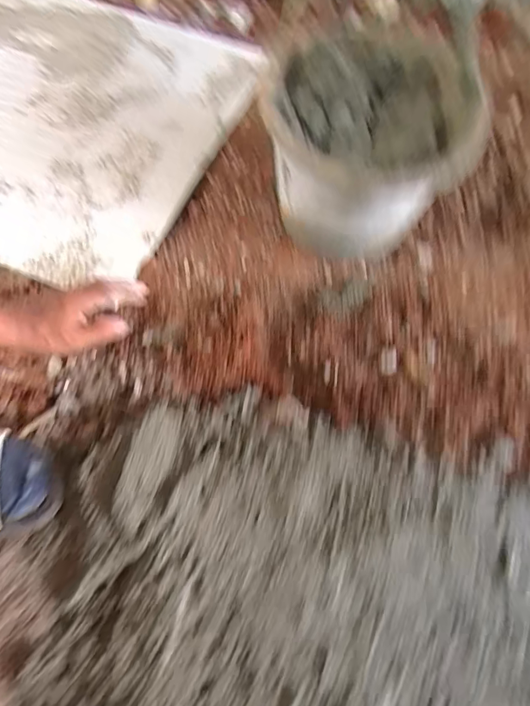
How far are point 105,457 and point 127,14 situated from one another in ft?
2.824

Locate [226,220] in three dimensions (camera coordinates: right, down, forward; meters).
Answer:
(-0.060, -0.209, 0.625)

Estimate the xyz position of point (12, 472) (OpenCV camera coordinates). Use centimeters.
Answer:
(-28.2, 13.4, 44.4)

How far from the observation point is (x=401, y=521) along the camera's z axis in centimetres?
43.6

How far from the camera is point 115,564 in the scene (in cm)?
41.5

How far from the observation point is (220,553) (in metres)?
0.419

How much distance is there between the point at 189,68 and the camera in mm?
709

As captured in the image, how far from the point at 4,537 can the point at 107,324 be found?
10.07 inches

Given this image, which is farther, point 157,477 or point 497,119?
point 497,119

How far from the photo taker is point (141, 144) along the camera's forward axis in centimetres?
65.8

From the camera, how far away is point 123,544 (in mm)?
418

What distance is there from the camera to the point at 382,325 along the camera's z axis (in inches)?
21.63

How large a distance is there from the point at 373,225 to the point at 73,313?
1.253 feet

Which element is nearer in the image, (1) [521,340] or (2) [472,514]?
(2) [472,514]

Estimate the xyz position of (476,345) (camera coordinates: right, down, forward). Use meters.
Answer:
(0.296, -0.011, 0.556)

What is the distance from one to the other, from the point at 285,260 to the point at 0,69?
611 millimetres

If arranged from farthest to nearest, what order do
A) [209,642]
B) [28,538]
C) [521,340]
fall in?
[521,340], [28,538], [209,642]

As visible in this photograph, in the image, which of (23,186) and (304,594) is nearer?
(304,594)

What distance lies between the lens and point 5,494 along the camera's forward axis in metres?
0.432

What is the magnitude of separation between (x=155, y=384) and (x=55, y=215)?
0.998ft

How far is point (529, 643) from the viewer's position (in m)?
0.396

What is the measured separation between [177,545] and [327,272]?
409 millimetres

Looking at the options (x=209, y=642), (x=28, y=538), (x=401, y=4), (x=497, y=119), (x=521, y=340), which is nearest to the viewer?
(x=209, y=642)
